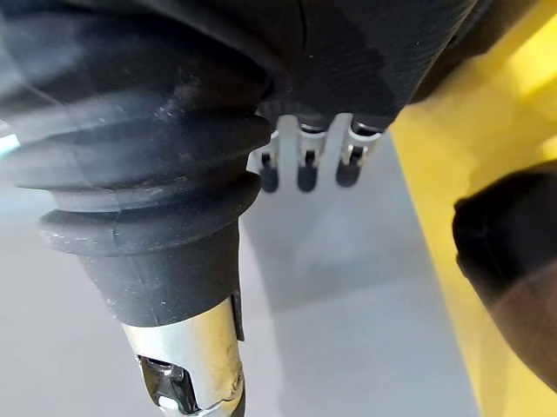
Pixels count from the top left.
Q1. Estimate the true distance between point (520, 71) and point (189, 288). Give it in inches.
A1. 7.4

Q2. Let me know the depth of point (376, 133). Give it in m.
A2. 0.118

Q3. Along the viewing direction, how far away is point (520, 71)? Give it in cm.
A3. 13.2

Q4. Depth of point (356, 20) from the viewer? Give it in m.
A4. 0.055

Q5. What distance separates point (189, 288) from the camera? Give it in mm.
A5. 70

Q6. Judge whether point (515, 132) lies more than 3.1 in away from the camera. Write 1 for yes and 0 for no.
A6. 1

